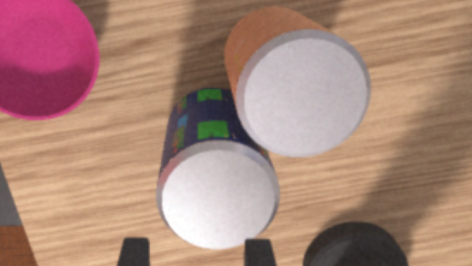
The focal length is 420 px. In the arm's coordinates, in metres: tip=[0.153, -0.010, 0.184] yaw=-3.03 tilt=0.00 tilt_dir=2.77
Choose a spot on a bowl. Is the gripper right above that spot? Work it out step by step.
Bowl: pixel (27, 50)
Where the gripper would land: (196, 45)
Error right in the image: about -0.132 m
Error up in the image: about -0.002 m
Image right, in the arm's axes = (cos(yaw), sin(yaw)) = (cos(-3.03), sin(-3.03)) = (-0.994, -0.111)
Image up, in the arm's axes = (-sin(yaw), cos(yaw)) = (0.111, -0.994)
Move = error right * image right + error up * image up = -0.132 * (-0.994, -0.111) + (-0.002) * (0.111, -0.994) = (0.131, 0.017) m
Target = tip + move = (0.153, -0.010) + (0.131, 0.017) = (0.284, 0.007) m
Length of the move = sqrt(0.131^2 + 0.017^2) = 0.132 m
Lined up (within 0.02 m)? 0.132 >= 0.02, so no
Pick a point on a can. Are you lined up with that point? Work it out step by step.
Can: pixel (214, 174)
Where the gripper would land: (196, 45)
Error right in the image: about 0.010 m
Error up in the image: about -0.052 m
Image right, in the arm's axes = (cos(yaw), sin(yaw)) = (cos(-3.03), sin(-3.03)) = (-0.994, -0.111)
Image up, in the arm's axes = (-sin(yaw), cos(yaw)) = (0.111, -0.994)
Move = error right * image right + error up * image up = 0.010 * (-0.994, -0.111) + (-0.052) * (0.111, -0.994) = (-0.016, 0.051) m
Target = tip + move = (0.153, -0.010) + (-0.016, 0.051) = (0.137, 0.041) m
Length of the move = sqrt((-0.016)^2 + 0.051^2) = 0.053 m
Lined up (within 0.02 m)? 0.053 >= 0.02, so no
